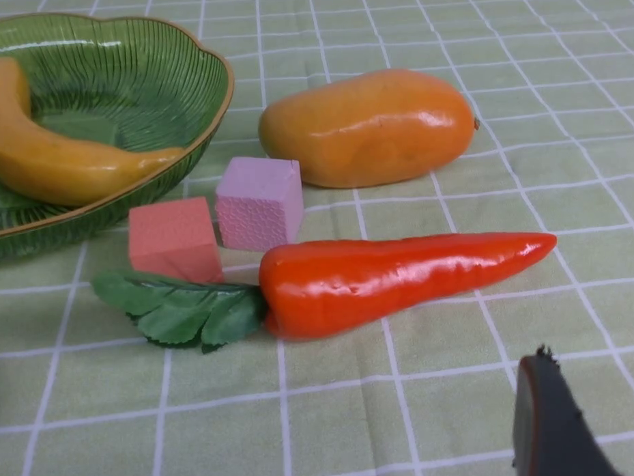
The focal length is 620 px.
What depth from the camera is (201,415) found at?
0.256 metres

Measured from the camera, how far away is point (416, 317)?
288 millimetres

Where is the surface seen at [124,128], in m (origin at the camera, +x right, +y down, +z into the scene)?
(-0.127, -0.072, 0.425)

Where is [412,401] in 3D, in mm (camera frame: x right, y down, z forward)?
(40, 68, 254)

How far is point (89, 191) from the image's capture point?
1.140 feet

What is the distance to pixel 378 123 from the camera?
337 millimetres

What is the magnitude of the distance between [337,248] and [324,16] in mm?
344

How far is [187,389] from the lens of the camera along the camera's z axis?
0.266 m

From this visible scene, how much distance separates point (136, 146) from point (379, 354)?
0.733 ft

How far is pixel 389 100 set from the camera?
0.341 meters

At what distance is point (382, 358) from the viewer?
271 mm

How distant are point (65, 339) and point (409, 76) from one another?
0.226m

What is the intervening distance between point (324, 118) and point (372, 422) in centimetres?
16.8

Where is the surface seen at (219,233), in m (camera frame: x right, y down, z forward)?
(-0.052, -0.002, 0.336)

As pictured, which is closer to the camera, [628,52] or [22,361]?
[22,361]

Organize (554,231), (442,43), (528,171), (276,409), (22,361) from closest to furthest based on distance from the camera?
(276,409), (22,361), (554,231), (528,171), (442,43)

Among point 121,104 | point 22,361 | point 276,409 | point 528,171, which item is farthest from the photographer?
point 121,104

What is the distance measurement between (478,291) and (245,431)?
0.128m

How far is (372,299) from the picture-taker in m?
0.269

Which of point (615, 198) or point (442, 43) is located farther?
point (442, 43)

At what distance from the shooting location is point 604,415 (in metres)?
0.244

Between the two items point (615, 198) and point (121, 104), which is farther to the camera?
point (121, 104)

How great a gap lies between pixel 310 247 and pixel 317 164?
81 millimetres
